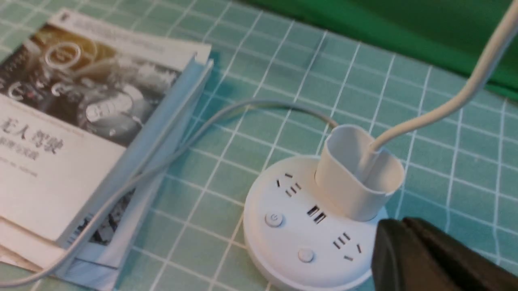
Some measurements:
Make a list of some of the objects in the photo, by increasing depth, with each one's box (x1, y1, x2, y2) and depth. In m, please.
book: [0, 62, 212, 291], 0.333 m
book: [0, 10, 193, 267], 0.390 m

